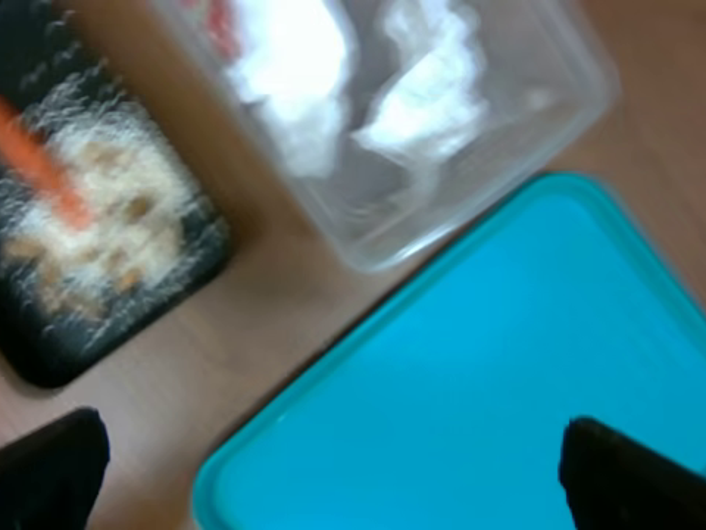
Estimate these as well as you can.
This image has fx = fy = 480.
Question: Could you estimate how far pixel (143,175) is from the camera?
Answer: Around 34.8 centimeters.

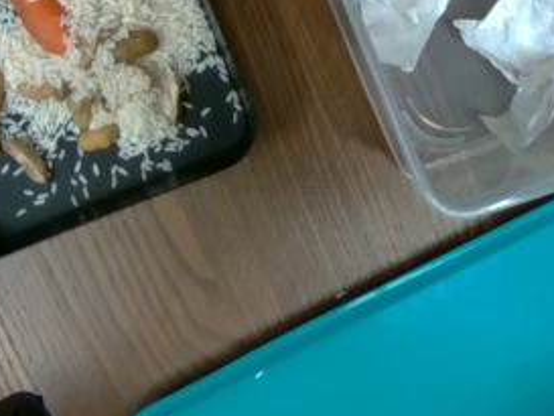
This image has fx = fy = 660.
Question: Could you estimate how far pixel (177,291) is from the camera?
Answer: Around 38.7 centimeters.

